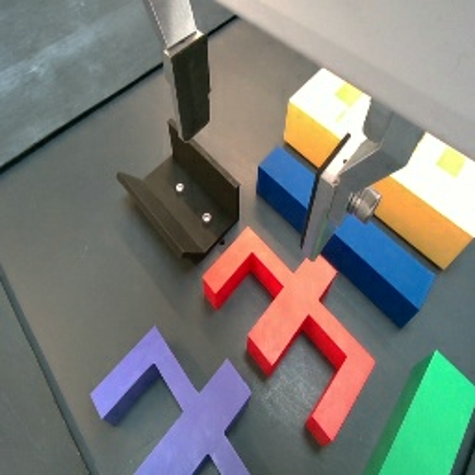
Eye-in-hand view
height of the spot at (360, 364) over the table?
Relative to the table, the height of the spot at (360, 364) is 2.9 cm.
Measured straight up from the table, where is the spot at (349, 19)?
Measured up from the table, the spot at (349, 19) is at 25.4 cm.
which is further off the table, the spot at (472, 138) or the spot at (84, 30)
The one that's higher is the spot at (472, 138).
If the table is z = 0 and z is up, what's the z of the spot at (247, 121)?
Relative to the table, the height of the spot at (247, 121) is 0.0 cm.
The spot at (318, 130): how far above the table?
Measured up from the table, the spot at (318, 130) is at 4.3 cm.
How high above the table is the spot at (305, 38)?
The spot at (305, 38) is 24.8 cm above the table.
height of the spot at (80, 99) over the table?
Measured up from the table, the spot at (80, 99) is at 1.8 cm.
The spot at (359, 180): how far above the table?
The spot at (359, 180) is 20.8 cm above the table.
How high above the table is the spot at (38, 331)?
Relative to the table, the height of the spot at (38, 331) is 0.0 cm.
